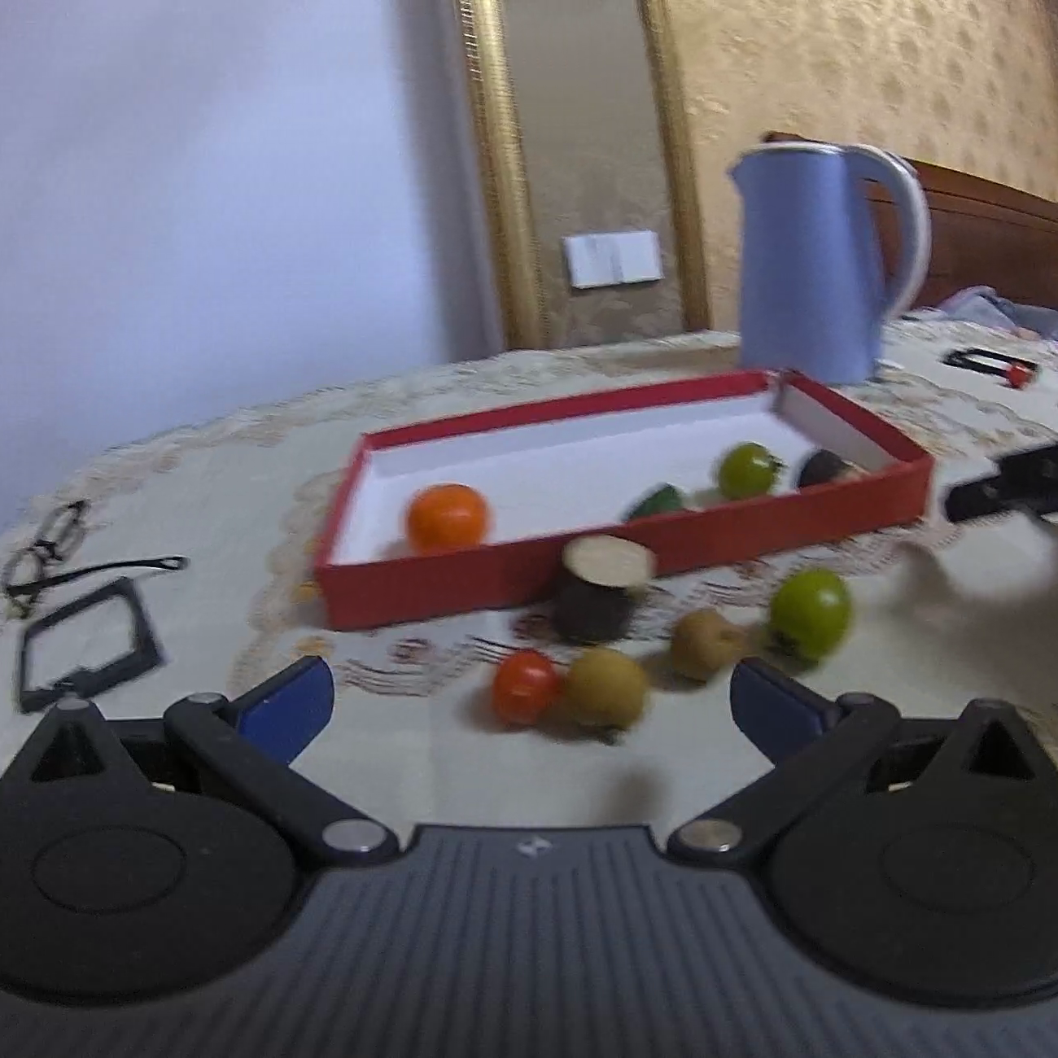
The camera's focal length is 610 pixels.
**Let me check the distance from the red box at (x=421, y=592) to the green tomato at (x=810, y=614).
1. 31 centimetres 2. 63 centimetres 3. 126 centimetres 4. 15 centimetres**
4

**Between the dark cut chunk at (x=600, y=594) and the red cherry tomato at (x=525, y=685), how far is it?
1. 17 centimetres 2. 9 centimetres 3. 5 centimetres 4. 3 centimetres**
3

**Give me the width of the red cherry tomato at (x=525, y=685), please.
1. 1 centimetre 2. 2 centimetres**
2

